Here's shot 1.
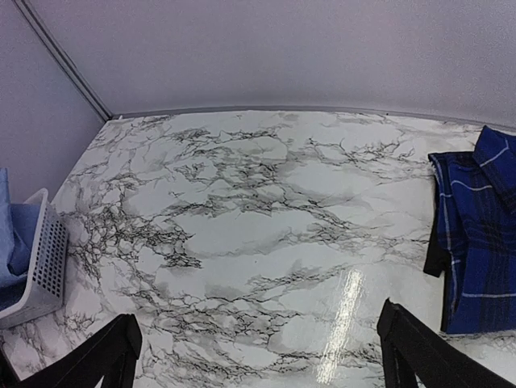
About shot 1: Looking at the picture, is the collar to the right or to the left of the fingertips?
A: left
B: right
B
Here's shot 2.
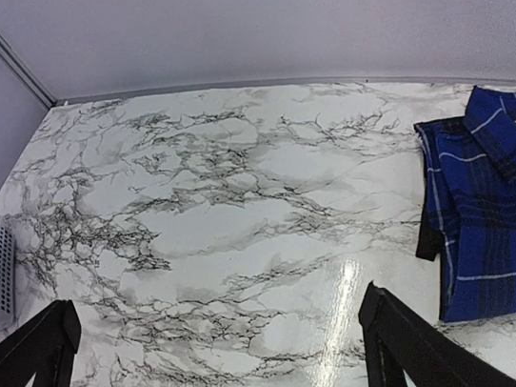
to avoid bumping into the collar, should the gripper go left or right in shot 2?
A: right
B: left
B
